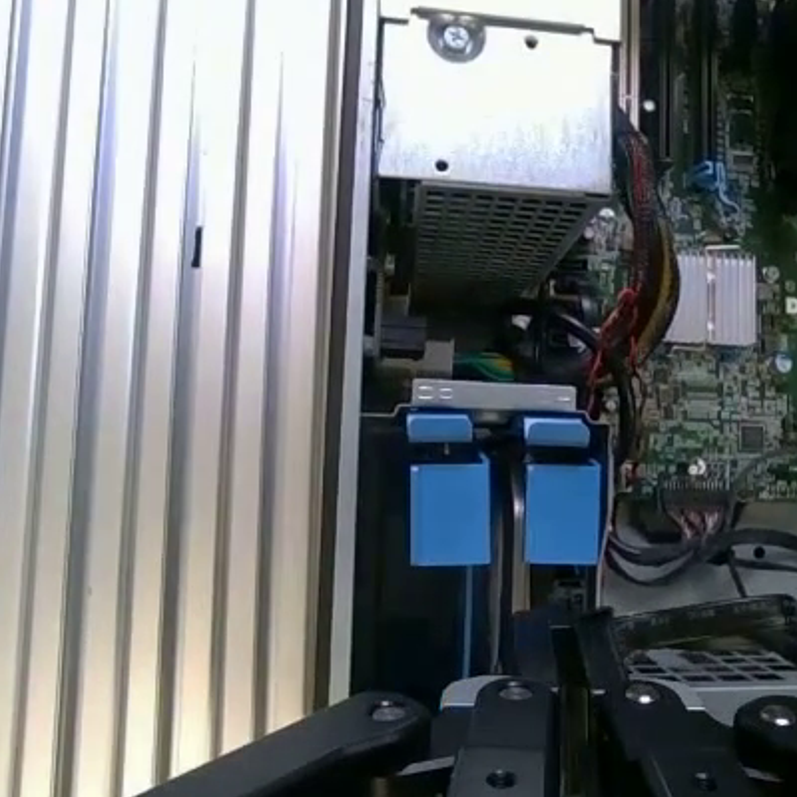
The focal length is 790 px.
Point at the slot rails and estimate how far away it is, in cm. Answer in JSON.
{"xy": [493, 397], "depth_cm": 20.9}
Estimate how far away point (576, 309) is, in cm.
33.5
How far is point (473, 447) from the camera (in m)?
0.21
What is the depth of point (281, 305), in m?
0.36
